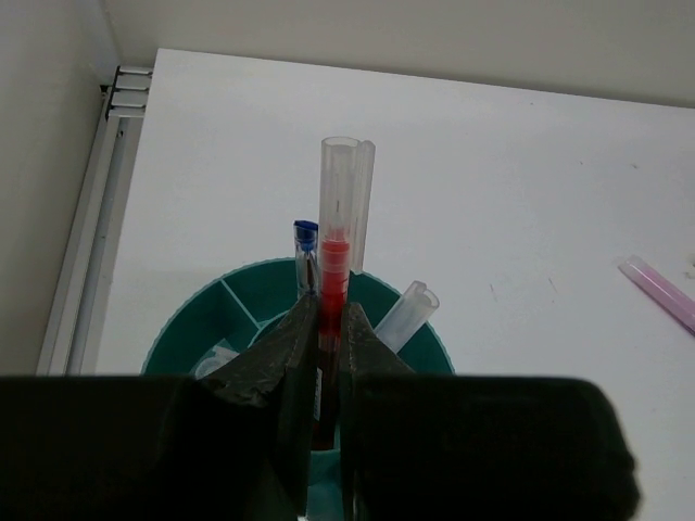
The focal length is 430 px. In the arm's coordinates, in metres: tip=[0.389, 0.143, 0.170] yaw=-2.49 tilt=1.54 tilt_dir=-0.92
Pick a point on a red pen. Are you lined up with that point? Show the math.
Red pen: pixel (333, 239)
Going straight down, the gripper lands at: (330, 312)
Offset right in the picture ~ -0.004 m
Offset up in the picture ~ 0.005 m
Picture right, in the arm's axes = (cos(yaw), sin(yaw)) = (cos(-2.49), sin(-2.49)) = (-0.795, -0.606)
Picture up, in the arm's axes = (-sin(yaw), cos(yaw)) = (0.606, -0.795)
Move = offset right * picture right + offset up * picture up = -0.004 * (-0.795, -0.606) + 0.005 * (0.606, -0.795) = (0.006, -0.002) m
New position = tip + move = (0.389, 0.143) + (0.006, -0.002) = (0.395, 0.141) m
Length of the move = sqrt(0.006**2 + (-0.002)**2) = 0.006 m
Lined up (within 0.02 m)? 0.006 < 0.02, so yes
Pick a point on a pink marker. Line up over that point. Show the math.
Pink marker: pixel (671, 299)
Going straight down, the gripper lands at: (330, 312)
Offset right in the picture ~ 0.340 m
Offset up in the picture ~ 0.142 m
Picture right, in the arm's axes = (cos(yaw), sin(yaw)) = (cos(-2.49), sin(-2.49)) = (-0.795, -0.606)
Picture up, in the arm's axes = (-sin(yaw), cos(yaw)) = (0.606, -0.795)
Move = offset right * picture right + offset up * picture up = 0.340 * (-0.795, -0.606) + 0.142 * (0.606, -0.795) = (-0.184, -0.319) m
New position = tip + move = (0.389, 0.143) + (-0.184, -0.319) = (0.205, -0.176) m
Length of the move = sqrt((-0.184)**2 + (-0.319)**2) = 0.368 m
Lined up before the move (within 0.02 m)? 0.368 >= 0.02, so no
